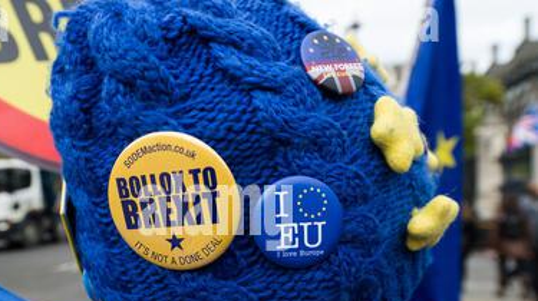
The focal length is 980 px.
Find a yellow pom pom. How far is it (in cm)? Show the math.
Pixel: (396, 134)
Edge pixels: (383, 96), (409, 169)
Size in the image = sqrt((409 - 383)^2 + (169 - 96)^2) = 77 px
True size ≈ 3.3 cm
Distance = focal length * true size / size in the image = 980 * 3.3 / 77 = 42.0 cm
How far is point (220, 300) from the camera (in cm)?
41.2
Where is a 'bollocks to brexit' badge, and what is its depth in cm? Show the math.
Pixel: (174, 201)
Edge pixels: (135, 141), (213, 261)
Size in the image = sqrt((213 - 135)^2 + (261 - 141)^2) = 143 px
True size ≈ 5.9 cm
Distance = focal length * true size / size in the image = 980 * 5.9 / 143 = 40.4 cm
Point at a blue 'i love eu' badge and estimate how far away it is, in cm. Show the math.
Pixel: (297, 221)
Edge pixels: (271, 260), (323, 184)
Size in the image = sqrt((323 - 271)^2 + (260 - 184)^2) = 92 px
True size ≈ 3.8 cm
Distance = focal length * true size / size in the image = 980 * 3.8 / 92 = 40.5 cm
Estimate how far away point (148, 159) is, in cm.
40.3
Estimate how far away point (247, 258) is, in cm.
41.1
